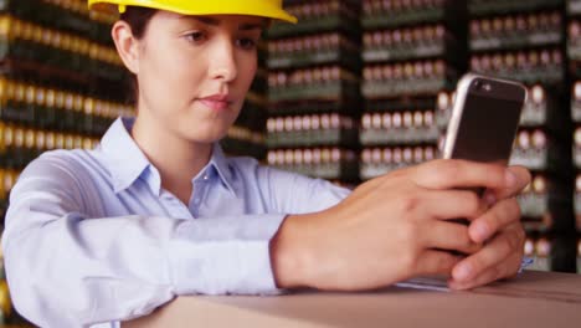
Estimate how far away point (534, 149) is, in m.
3.57
